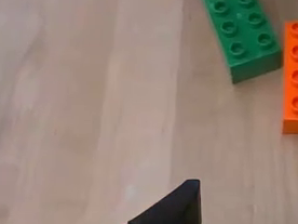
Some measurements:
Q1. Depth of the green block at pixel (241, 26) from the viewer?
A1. 20.4 cm.

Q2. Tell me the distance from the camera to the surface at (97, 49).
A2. 25.2 cm.

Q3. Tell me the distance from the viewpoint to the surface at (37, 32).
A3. 27.4 cm.

